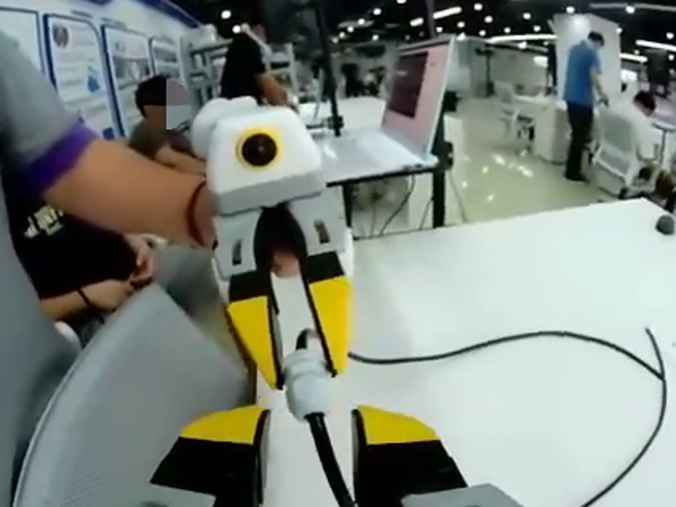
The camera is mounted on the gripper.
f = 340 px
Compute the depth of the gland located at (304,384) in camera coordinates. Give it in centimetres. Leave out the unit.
13.1
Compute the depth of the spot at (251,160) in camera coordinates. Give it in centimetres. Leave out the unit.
20.8
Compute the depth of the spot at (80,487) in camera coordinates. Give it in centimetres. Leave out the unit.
15.0
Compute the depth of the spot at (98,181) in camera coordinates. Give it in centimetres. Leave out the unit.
27.9
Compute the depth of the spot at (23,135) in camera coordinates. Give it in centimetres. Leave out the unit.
21.5
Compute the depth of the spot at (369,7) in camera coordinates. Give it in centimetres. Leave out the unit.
458.9
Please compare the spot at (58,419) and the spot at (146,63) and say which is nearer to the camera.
spot at (58,419)
